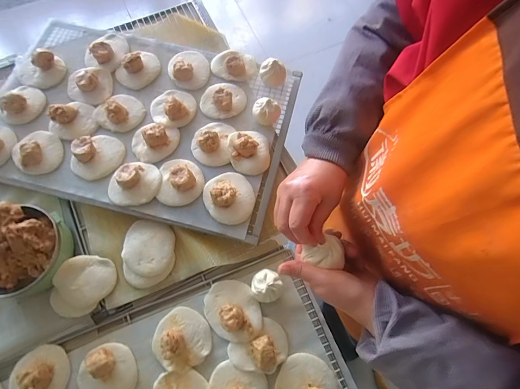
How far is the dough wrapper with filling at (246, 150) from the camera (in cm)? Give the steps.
Opposite edges: (249, 130), (249, 175)
Actual size ~ 8.4 cm
Size in the image = 175 - 130 = 45 px
Focal length ~ 310 px
Depth = focal length * actual size / size in the image = 310 * 8.4 / 45 = 57.9 cm
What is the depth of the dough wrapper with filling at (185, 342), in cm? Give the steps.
Opposite edges: (181, 306), (181, 370)
Actual size ~ 10.2 cm
Size in the image = 370 - 306 = 64 px
Depth = focal length * actual size / size in the image = 310 * 10.2 / 64 = 49.4 cm
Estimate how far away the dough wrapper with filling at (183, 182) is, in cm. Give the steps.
Opposite edges: (161, 183), (205, 182)
Actual size ~ 7.8 cm
Size in the image = sqrt((205 - 161)**2 + (183 - 182)**2) = 44 px
Depth = focal length * actual size / size in the image = 310 * 7.8 / 44 = 55.0 cm
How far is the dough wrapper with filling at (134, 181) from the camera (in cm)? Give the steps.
Opposite edges: (108, 184), (161, 184)
Actual size ~ 9.4 cm
Size in the image = 161 - 108 = 53 px
Depth = focal length * actual size / size in the image = 310 * 9.4 / 53 = 55.0 cm
